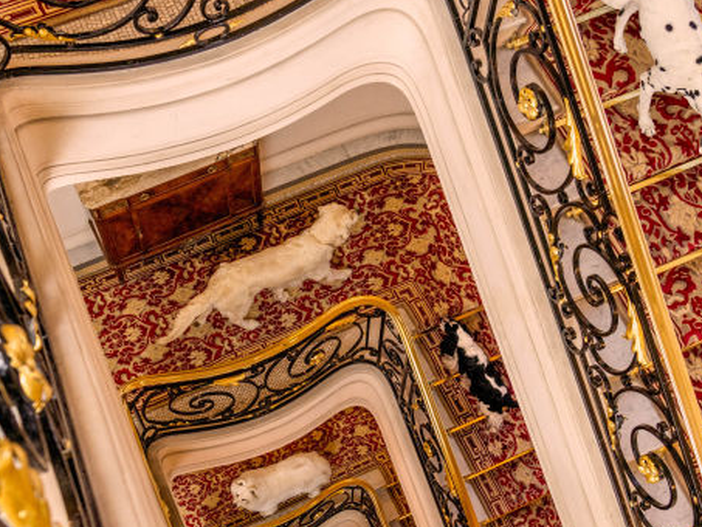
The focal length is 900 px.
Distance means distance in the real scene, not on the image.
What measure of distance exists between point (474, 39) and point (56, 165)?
1680 mm

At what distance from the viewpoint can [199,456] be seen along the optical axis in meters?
7.28

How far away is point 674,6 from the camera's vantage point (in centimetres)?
386

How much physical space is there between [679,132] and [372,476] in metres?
5.86

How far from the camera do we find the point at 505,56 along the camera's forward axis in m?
3.56

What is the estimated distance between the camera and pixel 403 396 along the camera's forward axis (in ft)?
23.4

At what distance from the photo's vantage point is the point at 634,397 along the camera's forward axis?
10.9 ft

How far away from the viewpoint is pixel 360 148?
7.24 meters

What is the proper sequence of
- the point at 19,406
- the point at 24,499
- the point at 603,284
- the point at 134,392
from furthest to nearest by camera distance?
the point at 134,392 > the point at 603,284 > the point at 19,406 > the point at 24,499

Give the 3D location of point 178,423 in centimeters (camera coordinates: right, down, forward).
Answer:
(-138, 129, 710)

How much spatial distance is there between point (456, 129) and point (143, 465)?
212cm

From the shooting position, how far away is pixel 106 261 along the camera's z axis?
6.90 m

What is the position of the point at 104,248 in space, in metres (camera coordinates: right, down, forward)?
(-1.83, -0.10, 6.69)

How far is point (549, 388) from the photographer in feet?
11.9

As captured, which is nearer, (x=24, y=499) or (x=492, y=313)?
(x=24, y=499)

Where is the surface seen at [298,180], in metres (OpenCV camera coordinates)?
(-0.42, -0.63, 7.15)

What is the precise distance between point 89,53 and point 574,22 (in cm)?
170

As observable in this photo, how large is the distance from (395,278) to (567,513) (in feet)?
11.7

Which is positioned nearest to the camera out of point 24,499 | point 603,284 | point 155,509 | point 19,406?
point 24,499

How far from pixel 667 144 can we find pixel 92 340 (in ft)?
9.52

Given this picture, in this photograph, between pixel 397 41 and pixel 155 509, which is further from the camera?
pixel 397 41

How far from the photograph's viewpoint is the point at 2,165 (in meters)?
2.99

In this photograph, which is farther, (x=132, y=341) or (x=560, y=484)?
(x=132, y=341)
